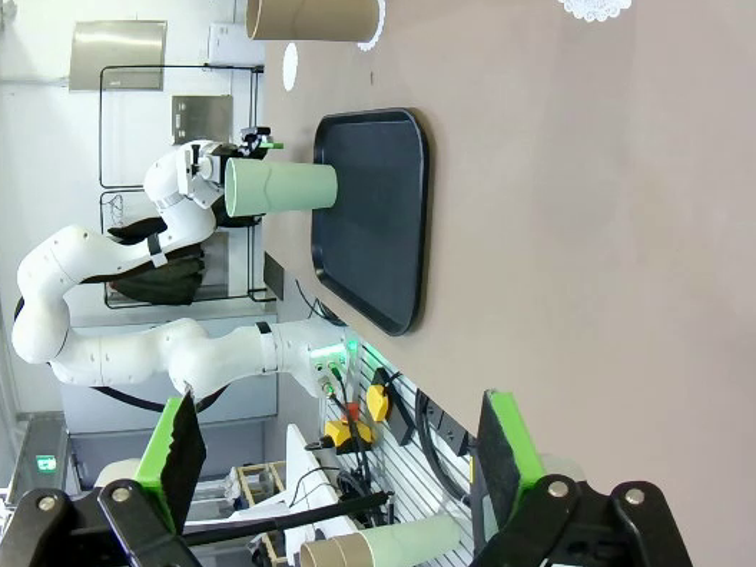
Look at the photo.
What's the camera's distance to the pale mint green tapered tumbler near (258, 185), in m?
0.71 m.
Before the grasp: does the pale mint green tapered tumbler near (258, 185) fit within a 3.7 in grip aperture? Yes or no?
Yes.
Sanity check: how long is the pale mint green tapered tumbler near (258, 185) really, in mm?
165 mm.
